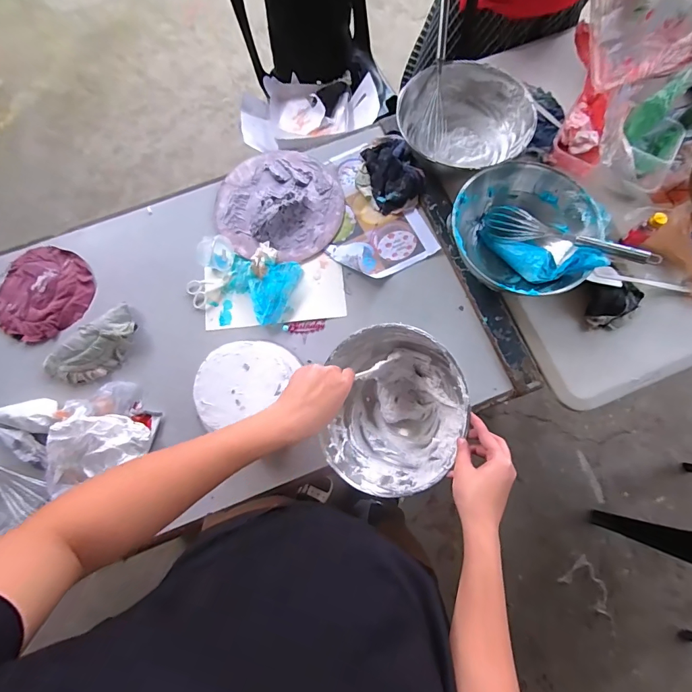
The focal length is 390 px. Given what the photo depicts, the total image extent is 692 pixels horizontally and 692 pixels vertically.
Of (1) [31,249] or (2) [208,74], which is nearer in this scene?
(1) [31,249]

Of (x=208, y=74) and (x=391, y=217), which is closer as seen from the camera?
(x=391, y=217)

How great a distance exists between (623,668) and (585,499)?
0.46 m

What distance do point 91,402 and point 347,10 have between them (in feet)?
3.99

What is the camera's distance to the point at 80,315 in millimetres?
715

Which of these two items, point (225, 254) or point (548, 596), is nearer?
point (225, 254)

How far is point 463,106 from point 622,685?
1596mm

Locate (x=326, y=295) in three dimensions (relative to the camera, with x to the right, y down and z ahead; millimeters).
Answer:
(-35, -91, 716)

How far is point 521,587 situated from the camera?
1.15m

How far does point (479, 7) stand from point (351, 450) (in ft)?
2.97

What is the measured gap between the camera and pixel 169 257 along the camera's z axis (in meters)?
0.72

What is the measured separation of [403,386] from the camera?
0.64m

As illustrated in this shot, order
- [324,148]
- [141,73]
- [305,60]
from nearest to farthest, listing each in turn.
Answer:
1. [324,148]
2. [305,60]
3. [141,73]

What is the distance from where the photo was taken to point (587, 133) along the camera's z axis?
2.431 feet

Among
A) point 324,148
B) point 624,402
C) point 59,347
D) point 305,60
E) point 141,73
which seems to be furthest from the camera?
point 141,73

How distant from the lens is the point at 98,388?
2.234 ft

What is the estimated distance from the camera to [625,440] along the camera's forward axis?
1356 millimetres

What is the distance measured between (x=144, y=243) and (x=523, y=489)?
1210mm

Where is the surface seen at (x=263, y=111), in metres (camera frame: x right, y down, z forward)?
(-0.235, -0.667, 1.120)

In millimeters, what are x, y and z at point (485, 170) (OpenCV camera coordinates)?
(226, -284, 636)

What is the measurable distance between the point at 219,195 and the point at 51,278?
338mm

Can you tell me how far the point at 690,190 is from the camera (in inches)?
28.05

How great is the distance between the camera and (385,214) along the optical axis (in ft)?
2.45
